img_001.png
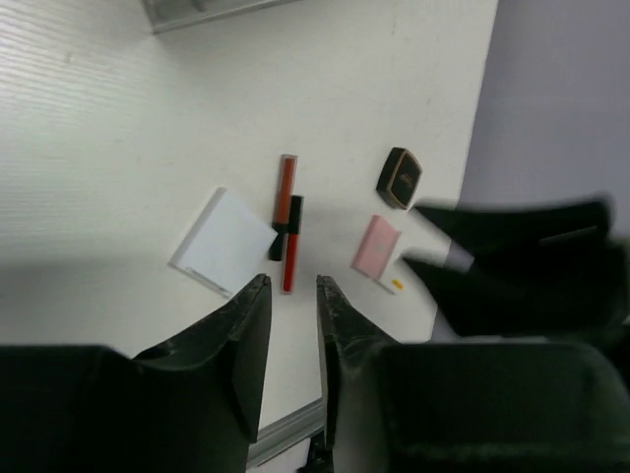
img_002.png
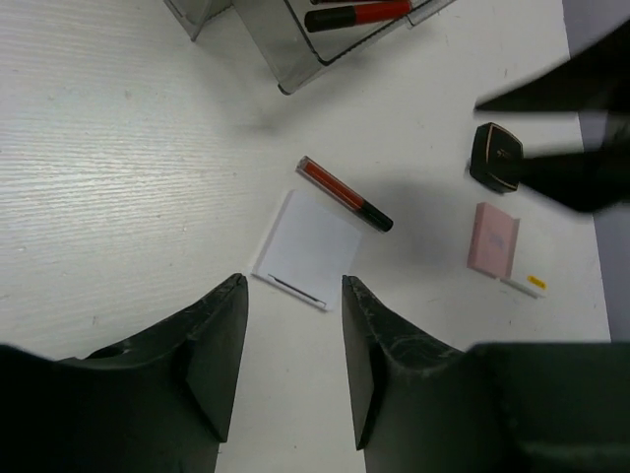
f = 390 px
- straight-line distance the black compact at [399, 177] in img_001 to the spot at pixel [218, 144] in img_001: 25.8 centimetres
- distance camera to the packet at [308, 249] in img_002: 31.1 centimetres
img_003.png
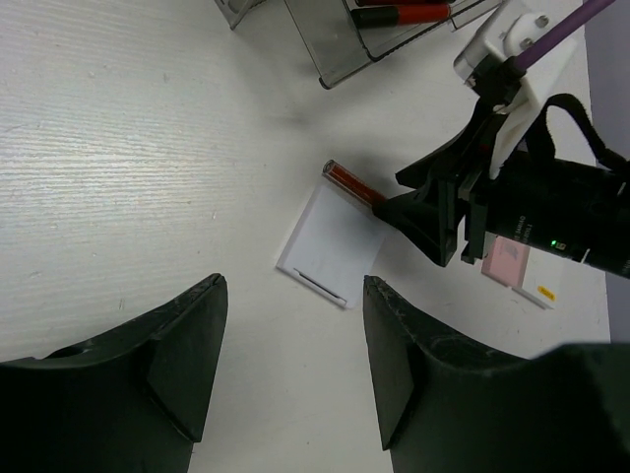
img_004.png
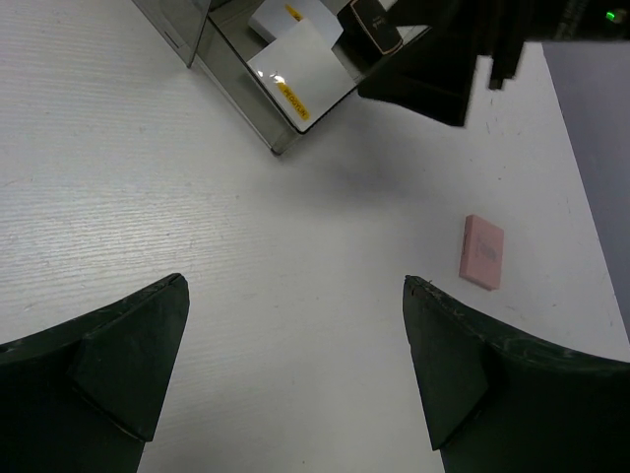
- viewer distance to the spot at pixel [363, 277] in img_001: 52.0 centimetres
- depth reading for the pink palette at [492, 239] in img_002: 42.8 centimetres
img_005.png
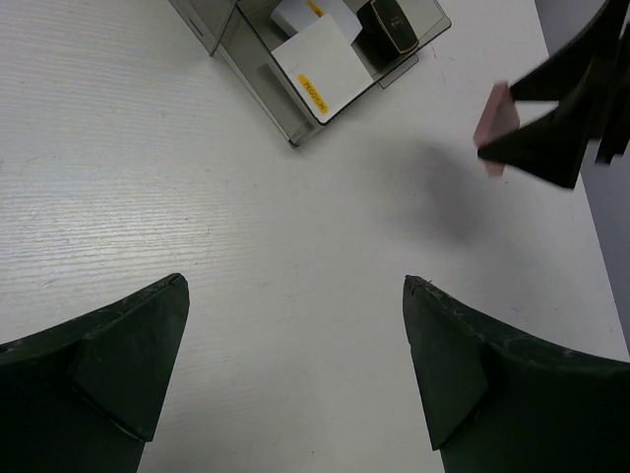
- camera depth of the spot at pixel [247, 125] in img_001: 33.0 centimetres
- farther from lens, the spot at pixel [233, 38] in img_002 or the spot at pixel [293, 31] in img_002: the spot at pixel [233, 38] in img_002
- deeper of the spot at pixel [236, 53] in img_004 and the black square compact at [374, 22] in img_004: the black square compact at [374, 22] in img_004
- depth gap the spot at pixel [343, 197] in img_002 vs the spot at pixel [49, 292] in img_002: 9.7 centimetres
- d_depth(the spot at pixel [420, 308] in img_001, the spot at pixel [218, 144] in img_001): 36.6 centimetres
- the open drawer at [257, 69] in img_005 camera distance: 31.5 centimetres
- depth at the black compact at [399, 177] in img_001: 49.0 centimetres
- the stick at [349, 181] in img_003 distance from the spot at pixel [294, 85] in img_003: 9.0 centimetres
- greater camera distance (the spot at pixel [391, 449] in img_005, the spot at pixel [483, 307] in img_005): the spot at pixel [483, 307] in img_005
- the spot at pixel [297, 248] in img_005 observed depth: 33.2 centimetres
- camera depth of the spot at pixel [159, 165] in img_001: 28.4 centimetres
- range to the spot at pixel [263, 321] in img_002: 29.9 centimetres
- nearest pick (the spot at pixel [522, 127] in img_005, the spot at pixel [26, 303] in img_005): the spot at pixel [26, 303] in img_005
